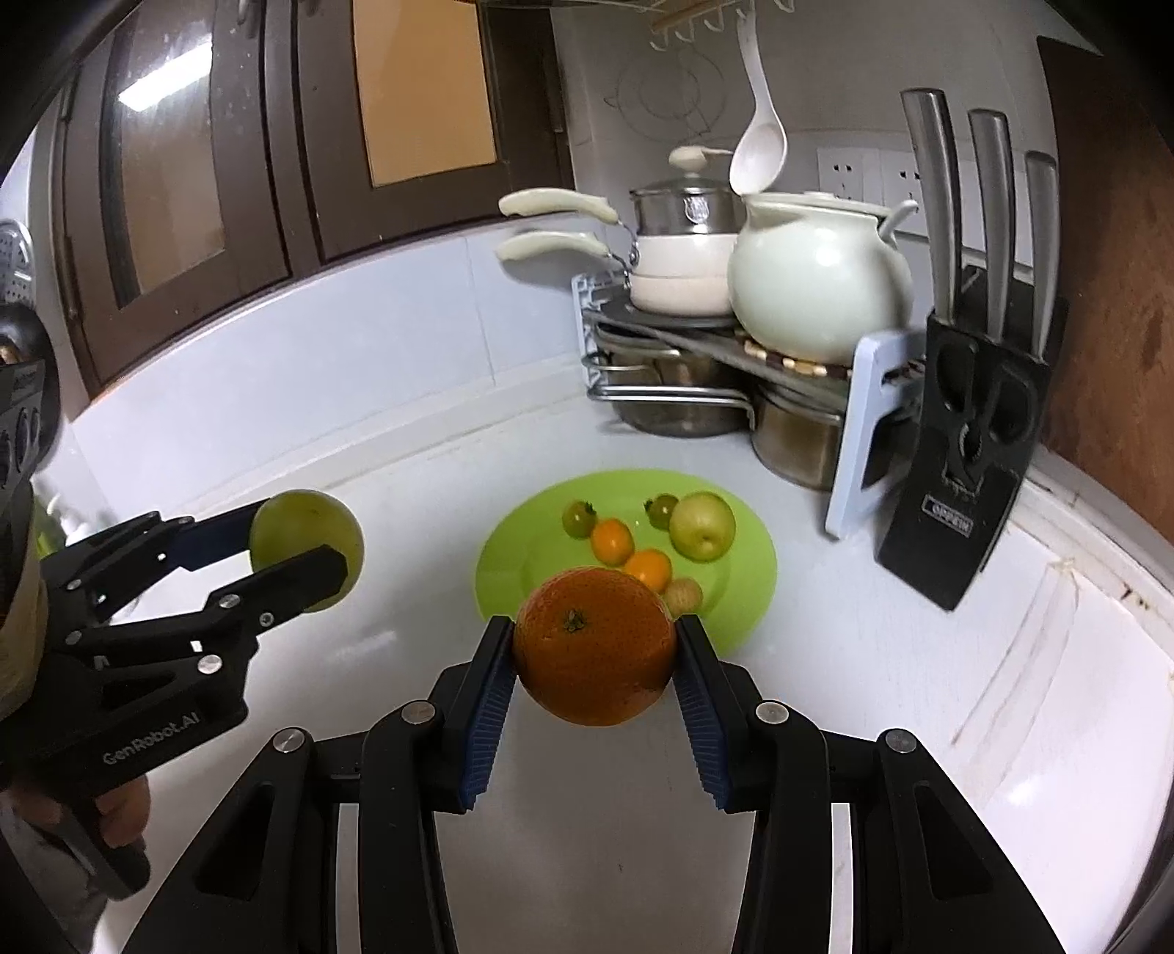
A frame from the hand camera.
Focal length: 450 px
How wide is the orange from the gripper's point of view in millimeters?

39

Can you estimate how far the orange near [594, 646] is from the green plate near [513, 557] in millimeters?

260

